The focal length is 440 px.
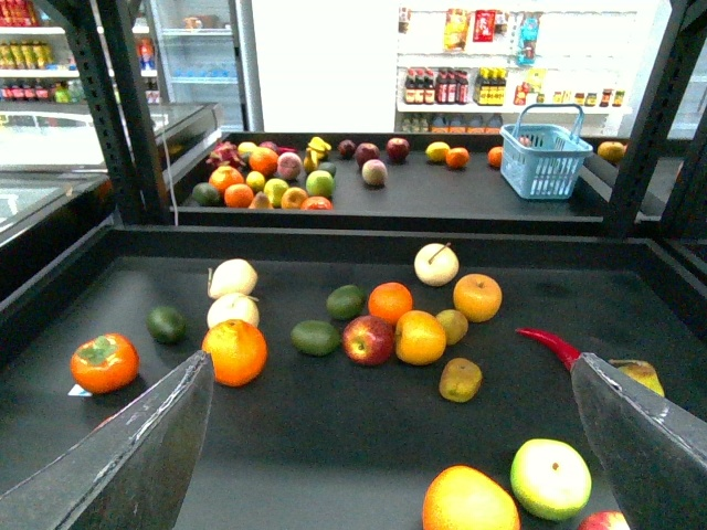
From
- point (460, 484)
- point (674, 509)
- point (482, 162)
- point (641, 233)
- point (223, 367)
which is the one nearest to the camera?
point (674, 509)

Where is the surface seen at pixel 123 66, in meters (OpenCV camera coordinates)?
(-0.451, -0.399, 0.853)

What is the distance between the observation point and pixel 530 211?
1279mm

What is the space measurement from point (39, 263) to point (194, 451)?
0.95 metres

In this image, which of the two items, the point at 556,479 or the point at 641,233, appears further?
the point at 641,233

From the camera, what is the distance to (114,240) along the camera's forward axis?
100.4 cm

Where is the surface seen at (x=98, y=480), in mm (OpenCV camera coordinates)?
(-37, 31, 63)

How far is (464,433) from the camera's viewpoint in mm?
595

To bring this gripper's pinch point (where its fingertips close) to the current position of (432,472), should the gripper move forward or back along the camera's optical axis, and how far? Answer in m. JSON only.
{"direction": "forward", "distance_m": 0.445}

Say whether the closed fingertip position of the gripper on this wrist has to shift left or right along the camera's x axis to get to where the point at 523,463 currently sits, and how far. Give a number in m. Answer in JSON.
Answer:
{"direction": "right", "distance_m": 0.187}

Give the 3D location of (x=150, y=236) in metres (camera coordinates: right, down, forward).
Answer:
(-0.463, -0.077, 0.999)

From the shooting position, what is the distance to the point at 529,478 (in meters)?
0.49

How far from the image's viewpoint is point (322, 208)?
116.4 cm

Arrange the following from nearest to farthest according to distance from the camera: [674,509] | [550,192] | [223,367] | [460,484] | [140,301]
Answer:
[674,509], [460,484], [223,367], [140,301], [550,192]

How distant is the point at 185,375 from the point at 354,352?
607mm

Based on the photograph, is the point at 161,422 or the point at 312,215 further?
the point at 312,215

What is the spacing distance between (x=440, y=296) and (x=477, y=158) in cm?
102.2

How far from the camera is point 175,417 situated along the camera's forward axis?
0.08 meters

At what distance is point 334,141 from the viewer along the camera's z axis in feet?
6.08

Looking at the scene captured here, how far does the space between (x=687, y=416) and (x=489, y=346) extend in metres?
0.70

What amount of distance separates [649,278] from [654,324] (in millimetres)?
155

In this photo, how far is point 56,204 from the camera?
908 millimetres

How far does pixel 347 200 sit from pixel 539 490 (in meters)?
1.00

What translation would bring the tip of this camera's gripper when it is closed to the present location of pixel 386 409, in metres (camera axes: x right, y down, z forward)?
(0.039, 0.177, 0.530)

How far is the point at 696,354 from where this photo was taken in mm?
735

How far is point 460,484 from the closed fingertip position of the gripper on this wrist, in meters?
0.41

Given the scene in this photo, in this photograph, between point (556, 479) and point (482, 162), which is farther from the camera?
point (482, 162)
